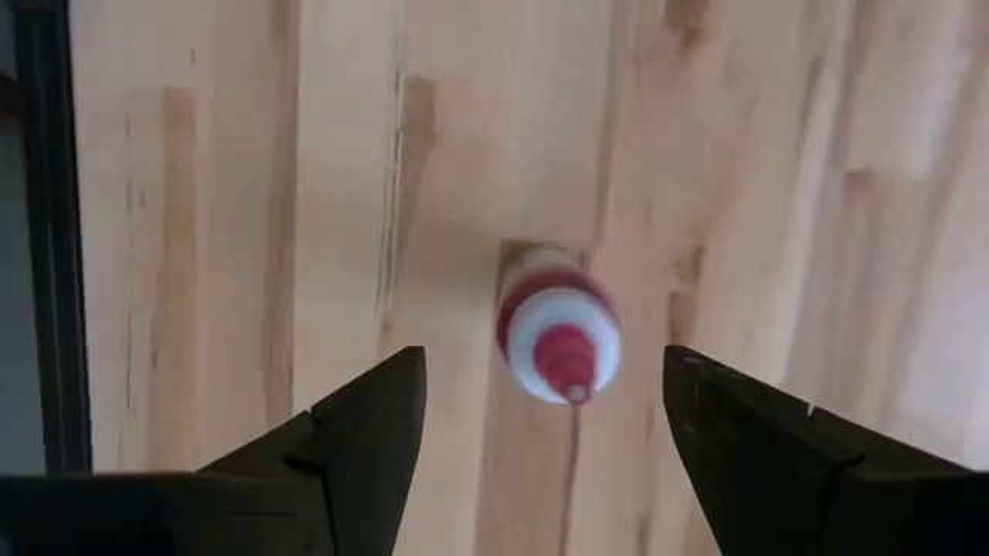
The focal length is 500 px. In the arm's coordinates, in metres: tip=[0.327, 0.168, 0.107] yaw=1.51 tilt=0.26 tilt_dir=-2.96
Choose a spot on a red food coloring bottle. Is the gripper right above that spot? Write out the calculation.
Red food coloring bottle: pixel (558, 334)
Going straight down, the gripper lands at: (551, 360)
Offset right in the image ≈ 0.002 m
Offset up in the image ≈ 0.006 m
Image right, in the arm's axes = (cos(yaw), sin(yaw)) = (cos(1.51), sin(1.51)) = (0.061, 0.998)
Image up, in the arm's axes = (-sin(yaw), cos(yaw)) = (-0.998, 0.061)
Move = offset right * image right + offset up * image up = 0.002 * (0.061, 0.998) + 0.006 * (-0.998, 0.061) = (-0.006, 0.002) m
New position = tip + move = (0.327, 0.168) + (-0.006, 0.002) = (0.321, 0.170) m
Distance to move = sqrt((-0.006)^2 + 0.002^2) = 0.006 m
Lined up (within 0.02 m)? 0.006 < 0.02, so yes
